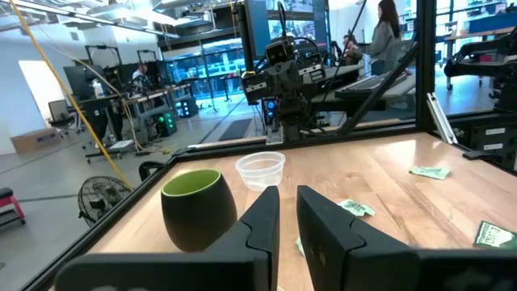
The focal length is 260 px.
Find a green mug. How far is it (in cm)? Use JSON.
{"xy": [198, 203], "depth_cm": 33.3}
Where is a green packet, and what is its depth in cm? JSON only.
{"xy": [494, 238], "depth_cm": 31.2}
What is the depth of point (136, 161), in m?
4.000
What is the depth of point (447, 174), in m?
0.477
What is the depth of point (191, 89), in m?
5.906
